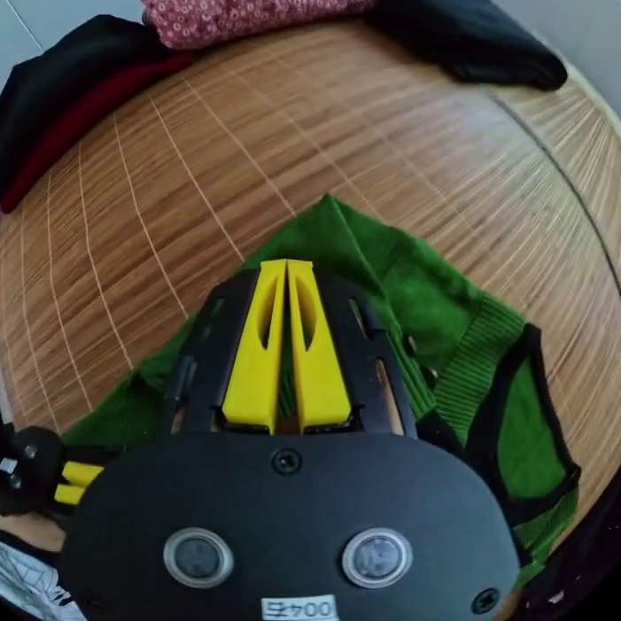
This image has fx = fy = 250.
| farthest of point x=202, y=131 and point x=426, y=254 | point x=202, y=131 |
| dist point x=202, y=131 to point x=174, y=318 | 8.2 inches |
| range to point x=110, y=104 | 8.5 inches |
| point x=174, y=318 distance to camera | 7.2 inches |
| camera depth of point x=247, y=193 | 7.8 inches |
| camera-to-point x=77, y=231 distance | 7.9 inches |
